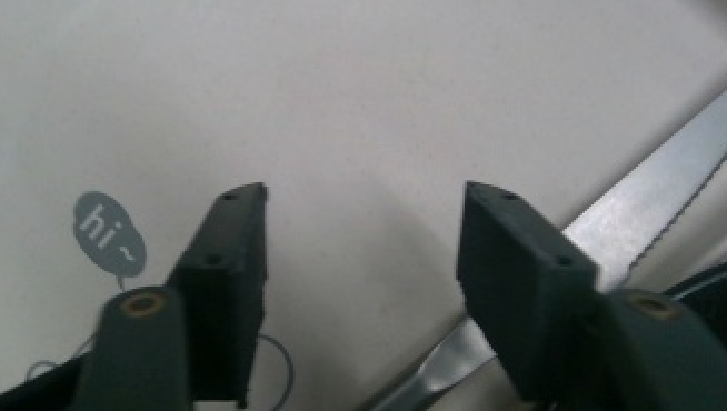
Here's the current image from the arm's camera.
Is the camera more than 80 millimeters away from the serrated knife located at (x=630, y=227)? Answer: yes
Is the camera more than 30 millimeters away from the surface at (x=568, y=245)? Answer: yes
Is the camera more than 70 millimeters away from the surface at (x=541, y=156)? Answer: yes
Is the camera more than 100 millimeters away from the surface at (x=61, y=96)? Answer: yes
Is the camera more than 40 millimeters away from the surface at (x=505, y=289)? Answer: yes
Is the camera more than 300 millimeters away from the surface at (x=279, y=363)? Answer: no
